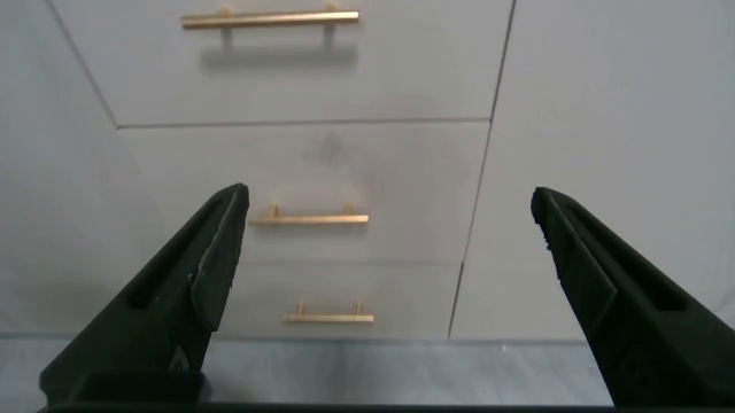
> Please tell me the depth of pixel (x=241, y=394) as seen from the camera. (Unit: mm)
It's roughly 742 millimeters from the lens.
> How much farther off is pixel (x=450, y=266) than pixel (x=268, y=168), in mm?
by 126 millimeters
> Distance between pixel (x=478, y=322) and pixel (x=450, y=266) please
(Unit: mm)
Roughly 188 millimeters.
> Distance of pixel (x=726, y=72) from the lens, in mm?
Roughly 336 millimeters from the viewpoint.
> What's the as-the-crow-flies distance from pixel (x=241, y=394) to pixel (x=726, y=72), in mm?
My estimate is 859 millimeters.
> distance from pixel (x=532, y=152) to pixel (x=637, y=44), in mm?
Best guess: 128 millimeters.
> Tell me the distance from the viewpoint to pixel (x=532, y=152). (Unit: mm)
The depth is 399 millimeters.
